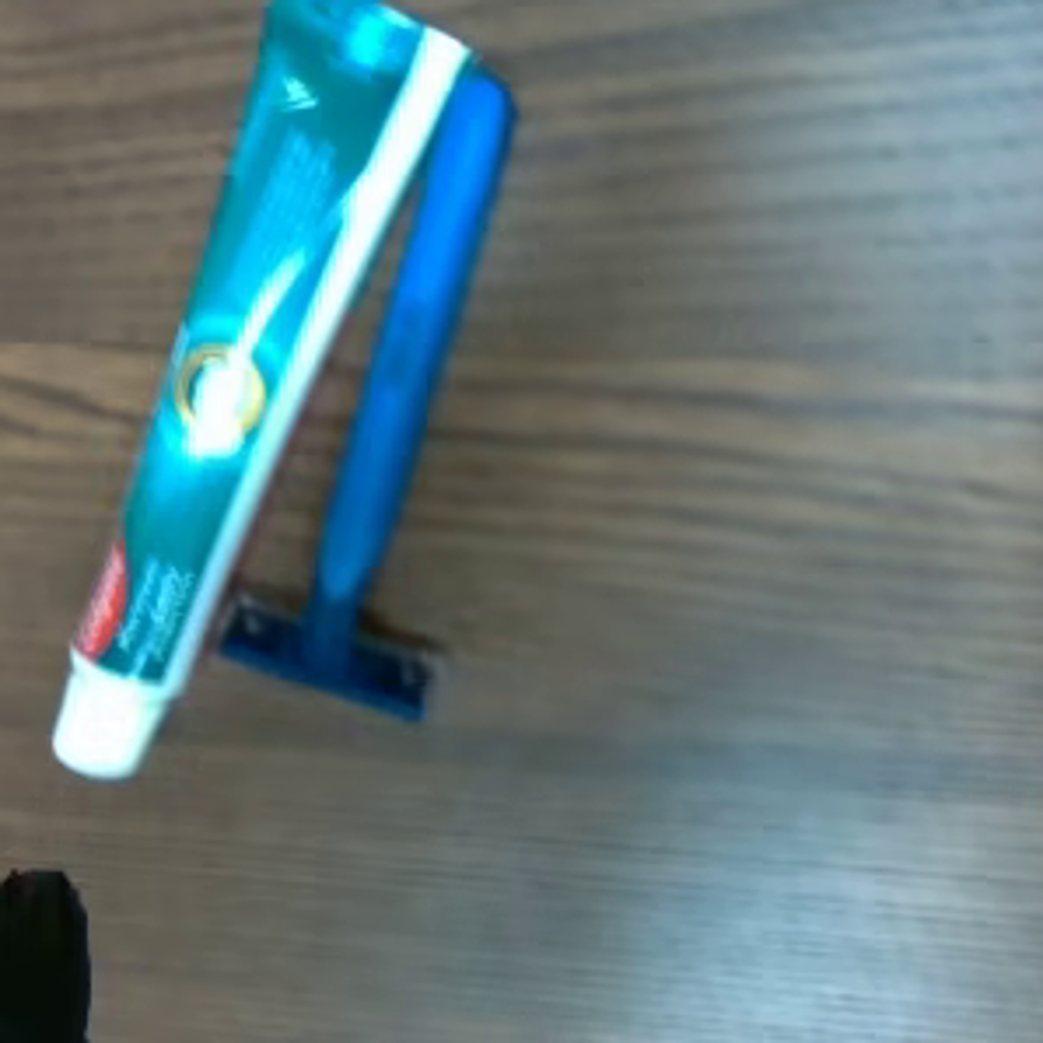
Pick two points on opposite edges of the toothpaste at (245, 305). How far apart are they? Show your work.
True span ≈ 14.1 cm
Edges: (53, 733), (380, 5)
Apparent span = sqrt((380 - 53)^2 + (733 - 5)^2) = 798 px
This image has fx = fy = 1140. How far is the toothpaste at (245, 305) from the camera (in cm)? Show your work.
Distance = focal length * true span / apparent span = 1140 * 14.1 / 798 = 20.1 cm
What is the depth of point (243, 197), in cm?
18.7
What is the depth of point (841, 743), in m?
0.22
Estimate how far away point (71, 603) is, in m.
0.22
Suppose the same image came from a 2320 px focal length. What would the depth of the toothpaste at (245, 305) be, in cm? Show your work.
Distance = focal length * true span / apparent span = 2320 * 14.1 / 798 = 41.0 cm
